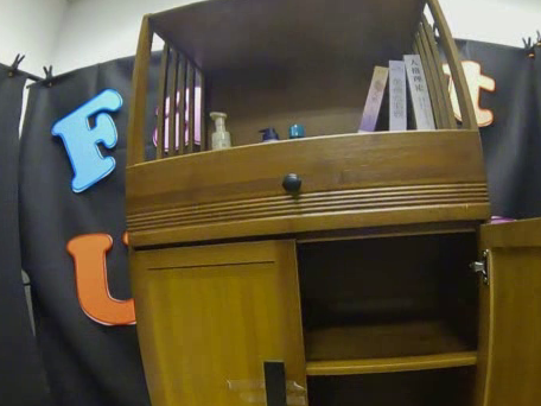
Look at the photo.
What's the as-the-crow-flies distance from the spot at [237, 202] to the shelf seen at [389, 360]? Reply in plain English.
Going straight from the spot at [237, 202] to the shelf seen at [389, 360] covers 13.3 in.
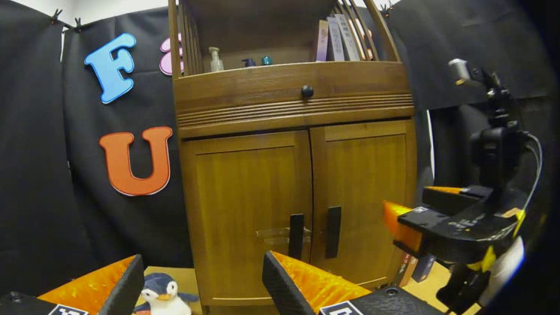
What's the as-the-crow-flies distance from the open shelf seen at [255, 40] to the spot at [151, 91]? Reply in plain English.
Going straight from the open shelf seen at [255, 40] to the spot at [151, 91] covers 18.3 in.
